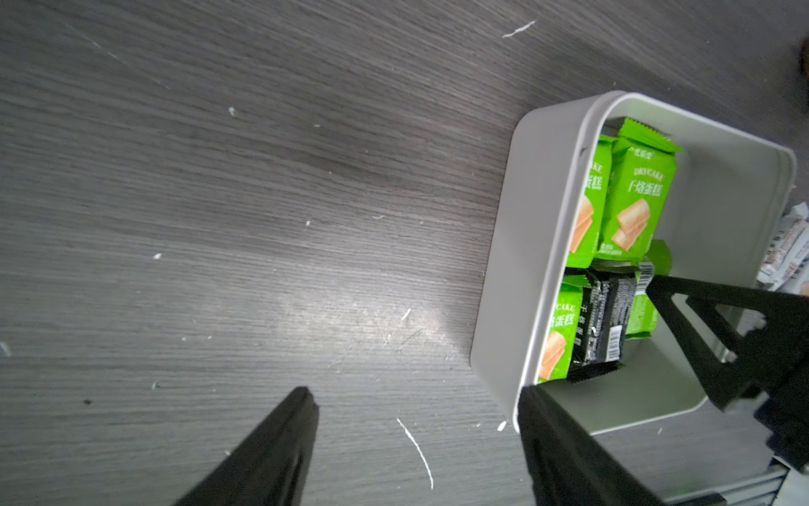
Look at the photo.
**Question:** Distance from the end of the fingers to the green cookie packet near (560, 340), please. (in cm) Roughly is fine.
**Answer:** About 13 cm

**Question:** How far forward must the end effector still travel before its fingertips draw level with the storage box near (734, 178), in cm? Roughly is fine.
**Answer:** About 14 cm

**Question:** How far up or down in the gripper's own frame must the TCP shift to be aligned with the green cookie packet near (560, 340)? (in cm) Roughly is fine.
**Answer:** 4 cm down

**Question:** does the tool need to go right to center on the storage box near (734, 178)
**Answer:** Yes

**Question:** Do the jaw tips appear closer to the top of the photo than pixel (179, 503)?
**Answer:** Yes

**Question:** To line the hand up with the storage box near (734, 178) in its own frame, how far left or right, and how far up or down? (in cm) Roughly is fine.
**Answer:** 24 cm right, then 4 cm up

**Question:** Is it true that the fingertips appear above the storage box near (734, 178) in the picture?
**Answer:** No

